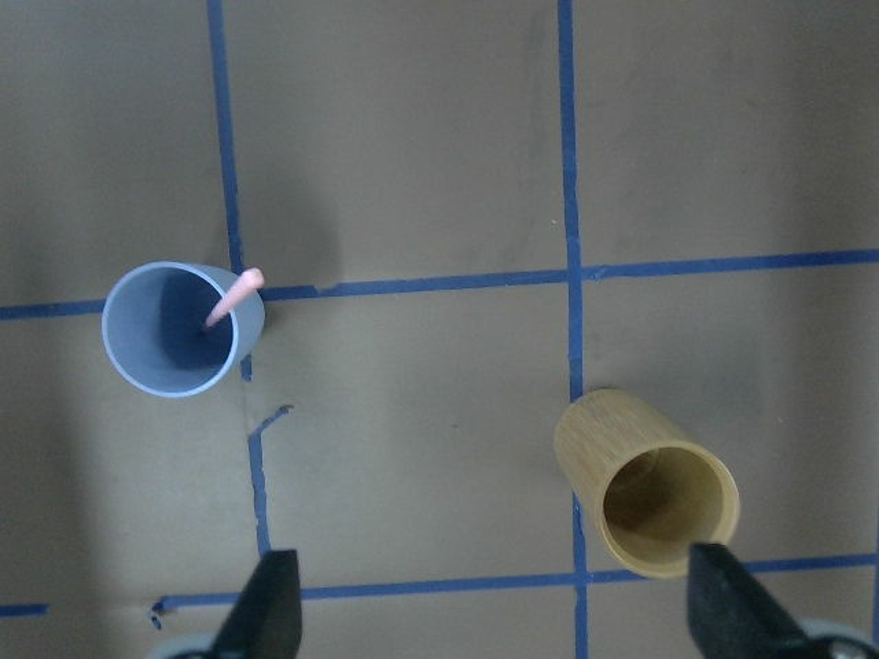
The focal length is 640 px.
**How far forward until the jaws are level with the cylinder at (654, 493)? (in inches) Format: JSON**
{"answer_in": 11.0}

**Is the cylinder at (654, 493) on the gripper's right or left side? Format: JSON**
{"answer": "right"}

